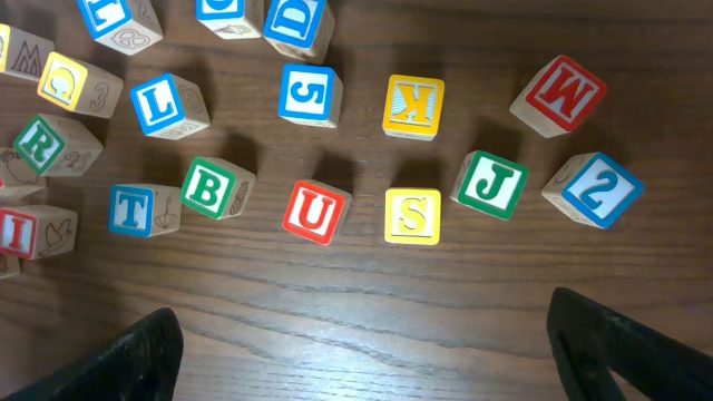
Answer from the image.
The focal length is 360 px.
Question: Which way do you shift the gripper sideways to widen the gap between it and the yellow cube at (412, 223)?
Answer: left

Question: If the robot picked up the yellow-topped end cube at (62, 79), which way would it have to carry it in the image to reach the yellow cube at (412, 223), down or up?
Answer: down

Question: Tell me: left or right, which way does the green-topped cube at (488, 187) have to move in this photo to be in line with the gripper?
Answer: left

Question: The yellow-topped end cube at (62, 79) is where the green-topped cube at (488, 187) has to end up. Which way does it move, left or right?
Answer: left

